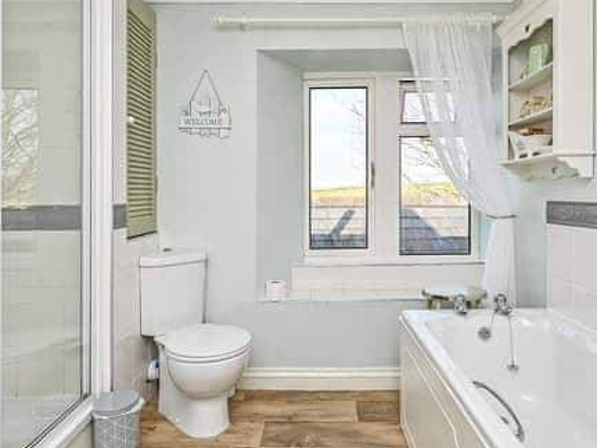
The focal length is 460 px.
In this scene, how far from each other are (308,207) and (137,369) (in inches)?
53.9

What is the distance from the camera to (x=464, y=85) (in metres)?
2.35

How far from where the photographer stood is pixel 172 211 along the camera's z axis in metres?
2.63

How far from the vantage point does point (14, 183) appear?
63.3 inches

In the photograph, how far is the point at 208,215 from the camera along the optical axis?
263 cm

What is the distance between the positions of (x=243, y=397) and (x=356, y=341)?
690mm

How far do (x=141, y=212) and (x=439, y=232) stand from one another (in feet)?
6.10

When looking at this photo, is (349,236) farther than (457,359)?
Yes

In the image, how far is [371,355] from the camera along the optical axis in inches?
104

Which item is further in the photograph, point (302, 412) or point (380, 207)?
point (380, 207)

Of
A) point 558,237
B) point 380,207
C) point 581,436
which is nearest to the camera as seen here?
point 581,436

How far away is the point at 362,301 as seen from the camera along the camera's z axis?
8.57ft

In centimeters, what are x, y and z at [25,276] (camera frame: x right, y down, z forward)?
(-97, 18, 169)

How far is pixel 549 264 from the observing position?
2.07 meters

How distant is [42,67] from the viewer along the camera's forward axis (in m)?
1.75

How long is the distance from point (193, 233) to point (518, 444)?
78.0 inches

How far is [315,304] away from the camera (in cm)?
264

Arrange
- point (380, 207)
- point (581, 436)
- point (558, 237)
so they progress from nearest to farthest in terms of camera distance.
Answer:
1. point (581, 436)
2. point (558, 237)
3. point (380, 207)

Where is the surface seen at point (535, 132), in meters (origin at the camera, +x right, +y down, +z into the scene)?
(1.12, -0.43, 2.07)

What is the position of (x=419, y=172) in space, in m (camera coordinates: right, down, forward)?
(0.81, -0.35, 2.99)

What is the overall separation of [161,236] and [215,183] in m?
0.43

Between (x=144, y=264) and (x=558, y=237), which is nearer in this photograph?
(x=558, y=237)

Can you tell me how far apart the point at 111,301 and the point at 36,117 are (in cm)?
84
